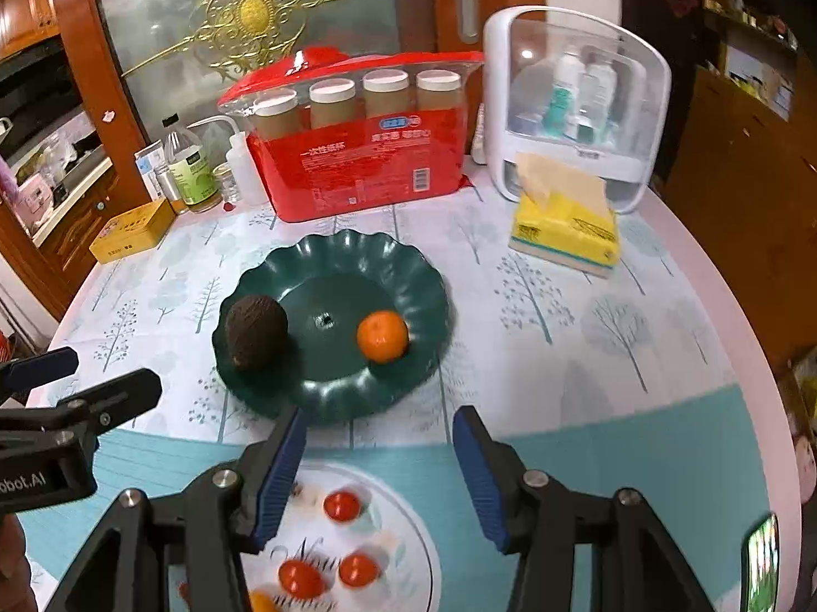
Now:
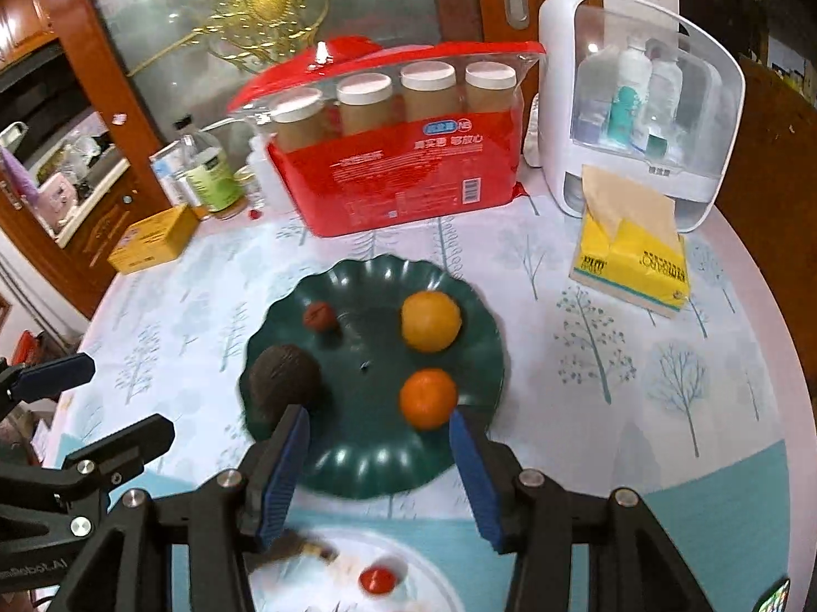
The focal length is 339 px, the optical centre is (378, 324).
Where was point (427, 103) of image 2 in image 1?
[383, 102]
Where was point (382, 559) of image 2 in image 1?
[346, 487]
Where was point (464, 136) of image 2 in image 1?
[414, 131]
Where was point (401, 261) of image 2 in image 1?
[359, 234]
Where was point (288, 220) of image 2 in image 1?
[259, 210]
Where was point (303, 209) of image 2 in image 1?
[274, 195]
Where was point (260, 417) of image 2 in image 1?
[232, 362]
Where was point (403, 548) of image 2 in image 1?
[365, 475]
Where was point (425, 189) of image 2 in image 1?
[381, 178]
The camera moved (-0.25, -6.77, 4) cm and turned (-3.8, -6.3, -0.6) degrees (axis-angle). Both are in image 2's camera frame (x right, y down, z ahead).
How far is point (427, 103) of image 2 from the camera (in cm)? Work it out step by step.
Match in image 1: (383, 102)
Lens distortion: too large to triangulate
Estimated depth ≈ 27.8 cm
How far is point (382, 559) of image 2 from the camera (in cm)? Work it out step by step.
Match in image 1: (346, 487)
Lens distortion: too large to triangulate
Estimated depth ≈ 21.6 cm
